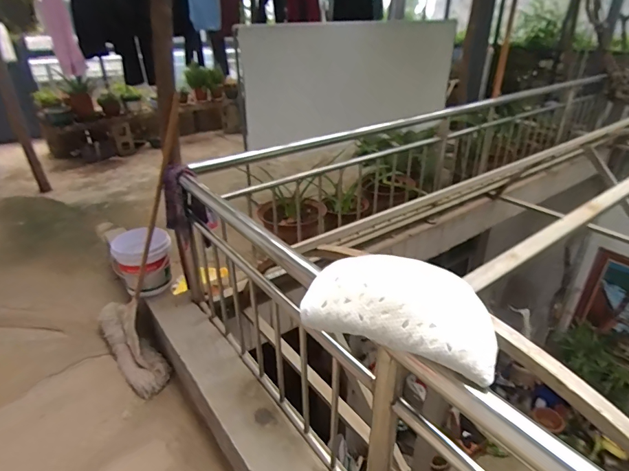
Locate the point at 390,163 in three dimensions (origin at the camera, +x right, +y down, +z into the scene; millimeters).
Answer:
(477, -456, 2510)

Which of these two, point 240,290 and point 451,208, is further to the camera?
point 451,208

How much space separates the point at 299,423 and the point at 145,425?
655 mm

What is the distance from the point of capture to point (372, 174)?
2500 mm

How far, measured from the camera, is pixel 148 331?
1.797 meters

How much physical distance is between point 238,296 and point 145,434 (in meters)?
0.631

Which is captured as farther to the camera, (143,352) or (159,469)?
(143,352)

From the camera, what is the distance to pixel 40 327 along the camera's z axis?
1955 mm

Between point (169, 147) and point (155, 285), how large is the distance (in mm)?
687

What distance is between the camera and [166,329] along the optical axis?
174.3 centimetres

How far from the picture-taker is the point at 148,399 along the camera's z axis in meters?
1.635

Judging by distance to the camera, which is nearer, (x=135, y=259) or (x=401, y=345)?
(x=401, y=345)

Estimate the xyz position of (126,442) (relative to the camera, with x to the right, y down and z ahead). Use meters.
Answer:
(-0.709, 0.781, 1.500)

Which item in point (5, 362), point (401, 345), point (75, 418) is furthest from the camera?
point (5, 362)

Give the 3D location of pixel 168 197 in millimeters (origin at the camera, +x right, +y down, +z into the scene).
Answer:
(-575, -150, 1573)

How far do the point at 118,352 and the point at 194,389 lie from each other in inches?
20.18

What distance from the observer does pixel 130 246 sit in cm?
180.0

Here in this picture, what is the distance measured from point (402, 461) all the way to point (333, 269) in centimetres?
80.7

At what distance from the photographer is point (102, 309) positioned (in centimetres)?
196.5

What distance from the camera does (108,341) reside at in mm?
1823

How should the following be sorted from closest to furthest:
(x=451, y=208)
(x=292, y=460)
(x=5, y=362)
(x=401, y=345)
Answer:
(x=401, y=345) < (x=292, y=460) < (x=5, y=362) < (x=451, y=208)

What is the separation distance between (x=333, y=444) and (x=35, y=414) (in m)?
1.224

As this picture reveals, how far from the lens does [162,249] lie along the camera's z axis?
1.799 m
